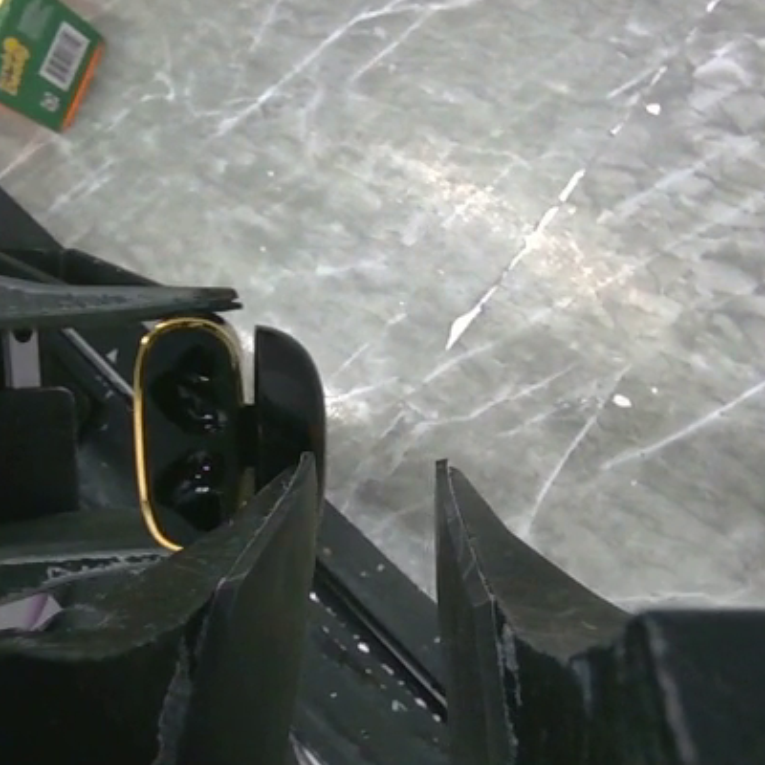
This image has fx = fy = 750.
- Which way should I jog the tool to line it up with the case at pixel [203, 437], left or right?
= left
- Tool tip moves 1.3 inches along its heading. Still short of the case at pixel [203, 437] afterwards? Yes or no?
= no
